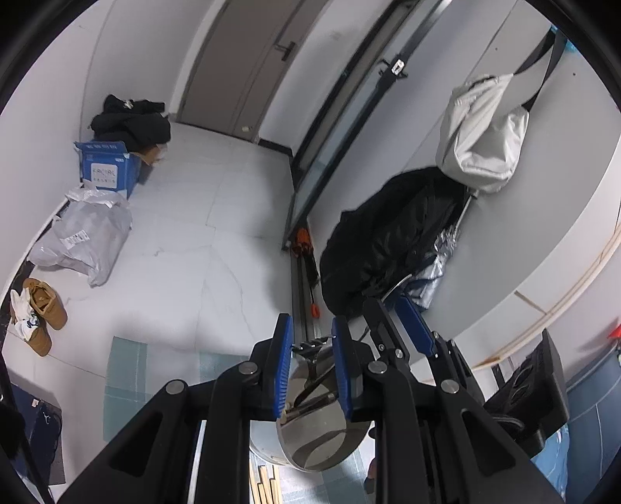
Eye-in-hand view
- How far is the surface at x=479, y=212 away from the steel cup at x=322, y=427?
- 20.6 in.
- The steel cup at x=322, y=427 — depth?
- 7.5 in.
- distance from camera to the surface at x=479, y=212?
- 17.2 in.
